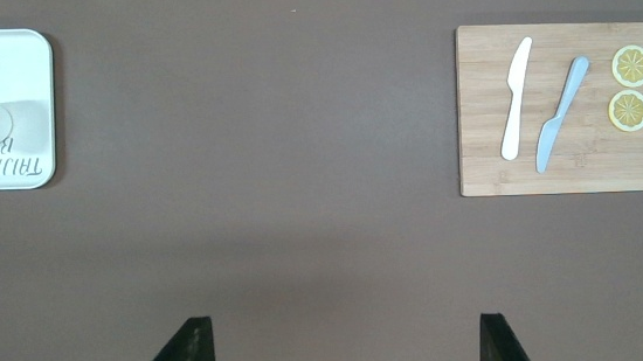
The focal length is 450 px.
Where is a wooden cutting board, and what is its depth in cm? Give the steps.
Position in the image: (574, 108)
Opposite edges: (574, 24), (578, 192)
Span in the image = √((578 − 574)² + (192 − 24)²) = 168 px
Actual span ≈ 23.7 cm
Depth = focal length × actual span ÷ span in the image = 450 × 23.7 ÷ 168 = 63.5 cm
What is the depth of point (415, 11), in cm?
64.0
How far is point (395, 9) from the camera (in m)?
0.639
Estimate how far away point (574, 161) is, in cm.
63.2
